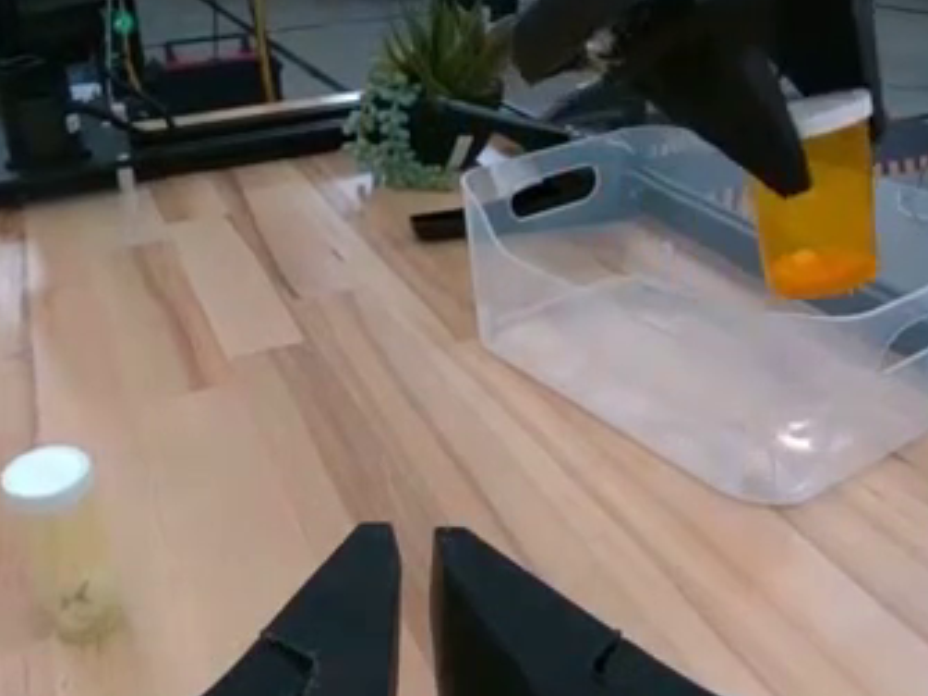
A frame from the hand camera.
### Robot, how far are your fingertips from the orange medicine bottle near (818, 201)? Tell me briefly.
Straight-line range from the fingertips to the orange medicine bottle near (818, 201): 29.5 cm.

